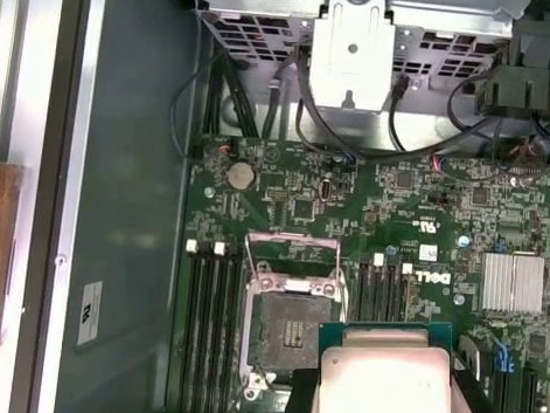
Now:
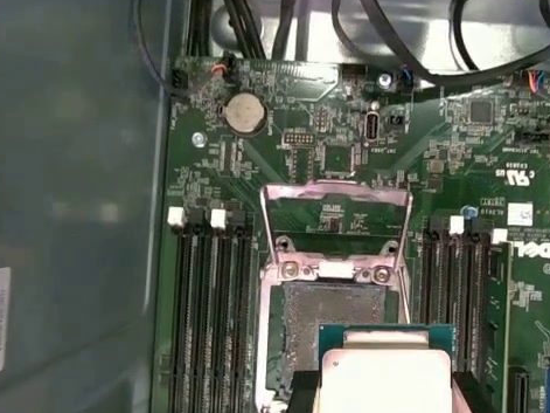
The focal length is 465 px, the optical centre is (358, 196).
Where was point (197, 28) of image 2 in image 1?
[211, 112]
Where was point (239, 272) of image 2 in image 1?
[233, 284]
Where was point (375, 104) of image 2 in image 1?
[329, 174]
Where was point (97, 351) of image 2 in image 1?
[139, 332]
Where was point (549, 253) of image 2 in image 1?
[447, 280]
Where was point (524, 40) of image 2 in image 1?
[442, 127]
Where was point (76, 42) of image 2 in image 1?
[138, 149]
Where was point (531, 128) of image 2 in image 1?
[439, 192]
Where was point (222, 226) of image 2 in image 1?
[222, 253]
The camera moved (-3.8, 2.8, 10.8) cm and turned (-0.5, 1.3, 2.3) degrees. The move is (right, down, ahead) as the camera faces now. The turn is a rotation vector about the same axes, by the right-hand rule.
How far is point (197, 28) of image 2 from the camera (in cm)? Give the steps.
Same point in image 1: (211, 112)
Lens distortion: small
Without the rotation = (211, 112) rotated by (0.5, -1.3, -2.3) degrees = (196, 113)
Disparity in y = 113 − 28 = 85 px
Pixels from centre = 113 − 196 = -83 px
Depth = (focal length × move down − pixels from centre × move ahead) / disparity = (465 × 2.8 − (-83) × 10.8) / 85 = (1302 − (-896.4)) / 85 = 2198.4 / 85 = 25.9 cm
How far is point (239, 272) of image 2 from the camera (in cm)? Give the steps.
Same point in image 1: (233, 284)
Lens distortion: small
Without the rotation = (233, 284) rotated by (0.5, -1.3, -2.3) degrees = (225, 286)
Disparity in x = 225 − 239 = -14 px
Pixels from centre = 225 − 358 = -133 px
Depth = (focal length × move right − pixels from centre × move ahead) / disparity = (465 × (-3.8) − (-133) × 10.8) / (-14) = (-1767 − (-1436.4)) / (-14) = -330.6 / (-14) = 23.6 cm
